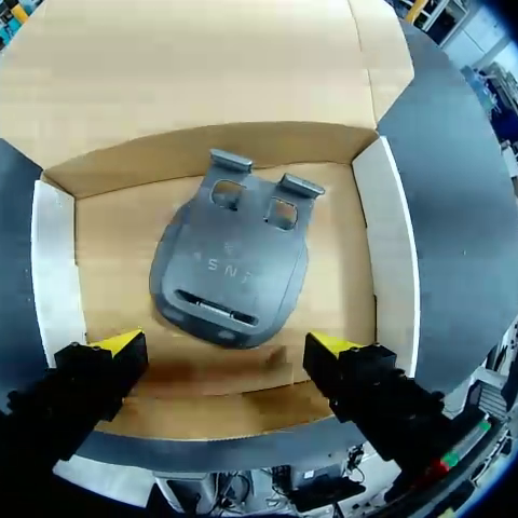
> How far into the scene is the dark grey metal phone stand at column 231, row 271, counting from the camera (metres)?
That's 0.102 metres.
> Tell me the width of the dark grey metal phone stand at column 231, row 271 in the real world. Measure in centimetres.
roughly 7.6 centimetres
